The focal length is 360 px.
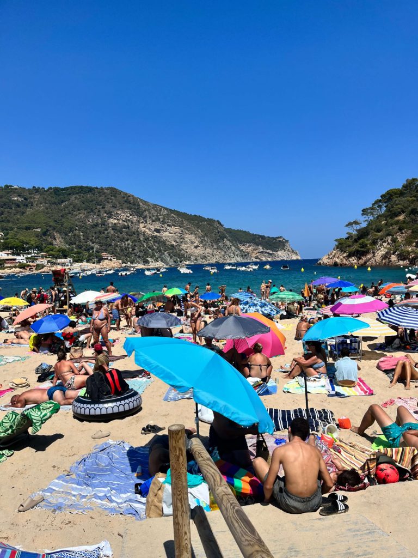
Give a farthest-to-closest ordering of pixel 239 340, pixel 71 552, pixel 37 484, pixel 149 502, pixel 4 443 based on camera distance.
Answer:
pixel 239 340 → pixel 4 443 → pixel 37 484 → pixel 149 502 → pixel 71 552

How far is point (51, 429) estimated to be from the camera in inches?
222

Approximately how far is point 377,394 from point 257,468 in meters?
4.11

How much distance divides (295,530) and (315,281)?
1817cm

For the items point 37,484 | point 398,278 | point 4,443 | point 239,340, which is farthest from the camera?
point 398,278

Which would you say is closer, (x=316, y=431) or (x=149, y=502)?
(x=149, y=502)

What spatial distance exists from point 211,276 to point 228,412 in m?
67.6

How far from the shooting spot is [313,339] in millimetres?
6922

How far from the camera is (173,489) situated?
2.38 m

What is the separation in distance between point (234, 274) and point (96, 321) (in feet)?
205

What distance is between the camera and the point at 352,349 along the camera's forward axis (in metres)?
9.05

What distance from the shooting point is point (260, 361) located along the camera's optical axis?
7.19m

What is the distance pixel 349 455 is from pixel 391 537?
1.59 metres

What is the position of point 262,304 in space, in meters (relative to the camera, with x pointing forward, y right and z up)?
(13.89, 2.02, -0.99)

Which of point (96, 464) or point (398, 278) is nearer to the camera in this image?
point (96, 464)

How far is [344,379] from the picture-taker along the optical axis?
697cm

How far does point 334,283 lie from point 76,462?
17300mm

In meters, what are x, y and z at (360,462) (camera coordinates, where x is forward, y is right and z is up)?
(4.04, 1.68, -2.04)

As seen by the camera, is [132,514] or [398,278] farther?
[398,278]

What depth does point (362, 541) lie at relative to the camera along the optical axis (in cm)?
261

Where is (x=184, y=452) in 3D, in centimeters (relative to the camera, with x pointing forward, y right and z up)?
(238, -16, -113)

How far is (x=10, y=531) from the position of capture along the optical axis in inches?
132

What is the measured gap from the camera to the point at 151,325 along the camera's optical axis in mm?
8805
